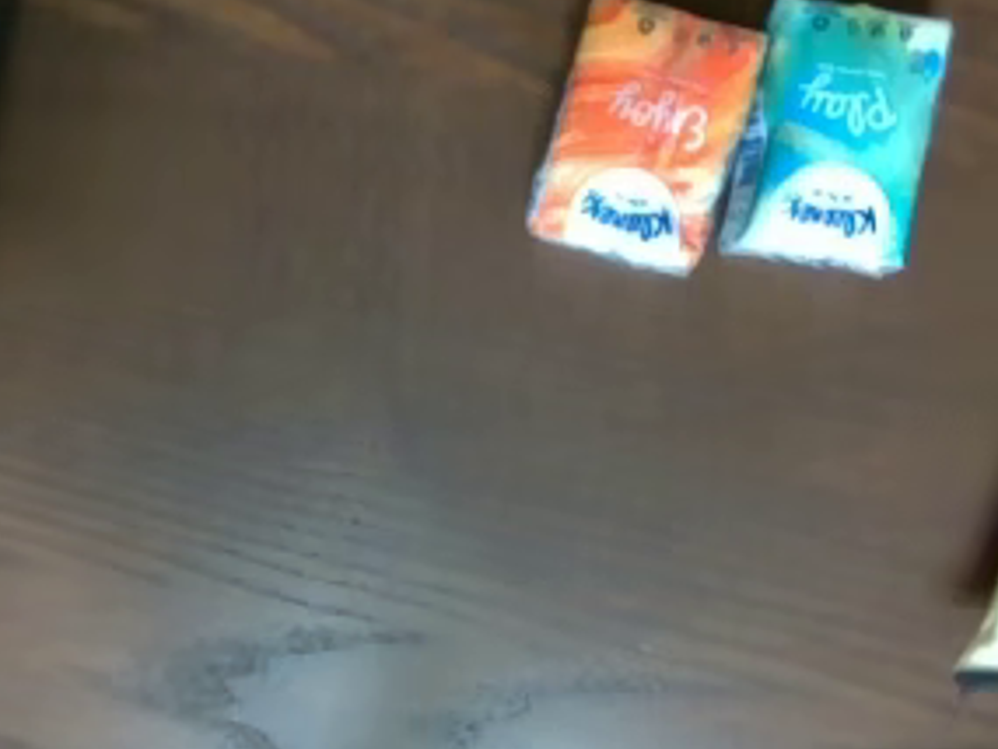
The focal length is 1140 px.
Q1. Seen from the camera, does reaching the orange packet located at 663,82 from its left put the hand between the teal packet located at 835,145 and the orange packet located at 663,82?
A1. no

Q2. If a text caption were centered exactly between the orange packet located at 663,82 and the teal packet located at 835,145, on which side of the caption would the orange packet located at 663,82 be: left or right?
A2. left

